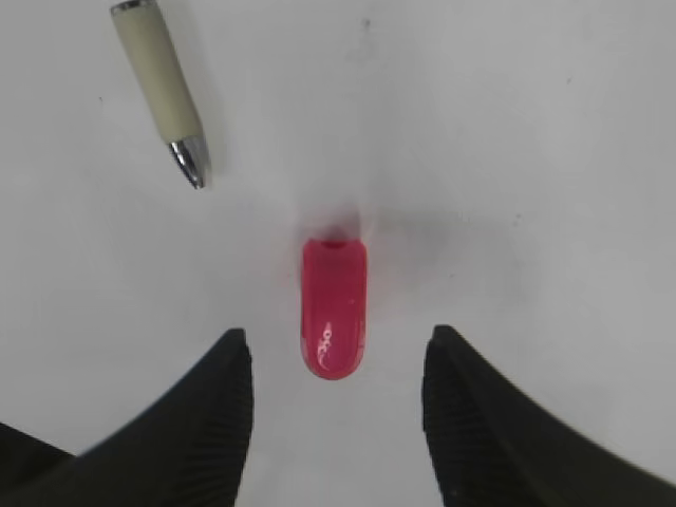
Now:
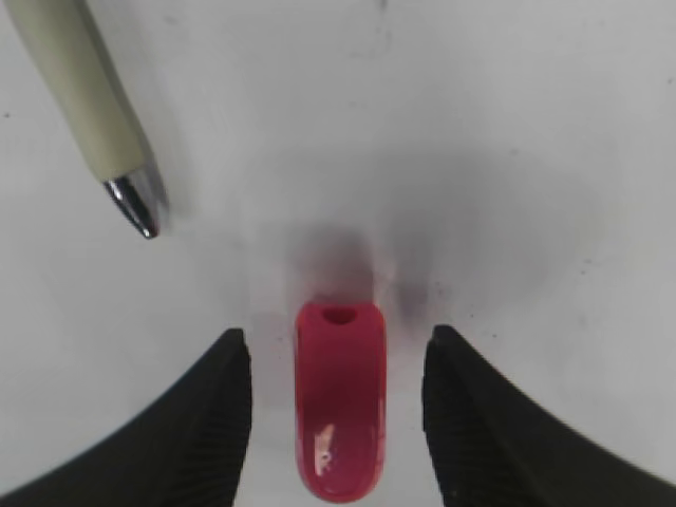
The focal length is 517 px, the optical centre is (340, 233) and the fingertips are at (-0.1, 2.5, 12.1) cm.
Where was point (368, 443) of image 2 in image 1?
[352, 332]
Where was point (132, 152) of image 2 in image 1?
[189, 124]
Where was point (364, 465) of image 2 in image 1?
[350, 348]
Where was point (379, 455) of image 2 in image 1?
[361, 341]
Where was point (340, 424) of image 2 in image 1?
[333, 320]
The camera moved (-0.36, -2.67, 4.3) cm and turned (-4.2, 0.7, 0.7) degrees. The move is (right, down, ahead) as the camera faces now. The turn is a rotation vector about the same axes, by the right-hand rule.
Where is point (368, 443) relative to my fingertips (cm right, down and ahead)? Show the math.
In image 1: (352, 332)
Lens distortion: small
Corrected for the turn = (352, 332) rotated by (4.2, -0.7, -0.7) degrees = (347, 293)
Parallax in y = 293 − 443 = -150 px
Pixels from centre = 293 − 233 = 60 px
Depth = (focal length × move down − pixels from centre × move ahead) / parallax = (517 × (-2.67) − 60 × 4.3) / (-150) = (-1380.39 − 258) / (-150) = -1638.39 / (-150) = 10.9 cm
Right of the camera = (x − centre x) × depth / focal length = (368 − 340) × 10.9 / 517 = 0.6 cm
Down from the camera = (y − centre y) × depth / focal length = (443 − 233) × 10.9 / 517 = 4.4 cm
Offset = (right, down, depth) − fingertips = (0.6, 4.4, 10.9) − (-0.1, 2.5, 12.1) = (0.7, 1.9, -1.2) cm
If I closed now, would that point be between the fingertips? maybe
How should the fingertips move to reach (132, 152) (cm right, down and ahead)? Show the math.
In image 1: (189, 124)
Lens distortion: small
Corrected for the turn = (189, 124) rotated by (4.2, -0.7, -0.7) degrees = (178, 85)
Parallax in y = 85 − 152 = -67 px
Pixels from centre = 85 − 233 = -148 px
Depth = (focal length × move down − pixels from centre × move ahead) / parallax = (517 × (-2.67) − (-148) × 4.3) / (-67) = (-1380.39 − (-636.4)) / (-67) = -743.99 / (-67) = 11.1 cm
Right of the camera = (x − centre x) × depth / focal length = (132 − 340) × 11.1 / 517 = -4.5 cm
Down from the camera = (y − centre y) × depth / focal length = (152 − 233) × 11.1 / 517 = -1.7 cm
Offset = (right, down, depth) − fingertips = (-4.5, -1.7, 11.1) − (-0.1, 2.5, 12.1) = (-4.4, -4.2, -1.0) cm
If I closed now, would that point be between the fingertips? no
